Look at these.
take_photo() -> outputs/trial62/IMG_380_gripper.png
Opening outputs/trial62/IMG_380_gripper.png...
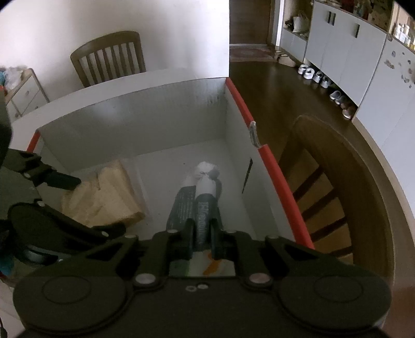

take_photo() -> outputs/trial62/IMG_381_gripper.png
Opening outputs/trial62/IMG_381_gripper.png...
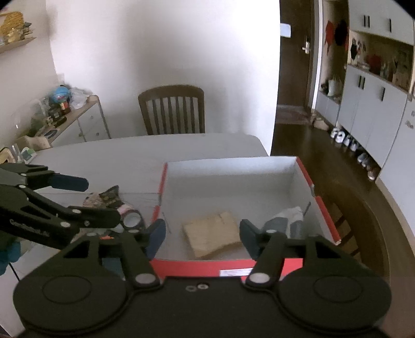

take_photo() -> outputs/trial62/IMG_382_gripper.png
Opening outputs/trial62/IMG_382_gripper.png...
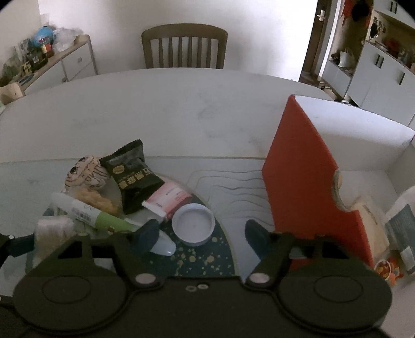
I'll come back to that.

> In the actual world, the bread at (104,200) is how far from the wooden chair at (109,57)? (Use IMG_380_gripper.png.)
1.083 meters or so.
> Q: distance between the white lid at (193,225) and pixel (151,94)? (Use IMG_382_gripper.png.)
They're about 0.274 meters apart.
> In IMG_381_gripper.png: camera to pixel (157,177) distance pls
Roughly 0.514 meters from the viewpoint.
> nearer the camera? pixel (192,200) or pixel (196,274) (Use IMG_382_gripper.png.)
Pixel (196,274), I think.
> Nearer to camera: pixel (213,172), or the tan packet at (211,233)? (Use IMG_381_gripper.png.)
The tan packet at (211,233) sits closer.
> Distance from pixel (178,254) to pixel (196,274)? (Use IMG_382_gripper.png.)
The distance is about 0.025 meters.
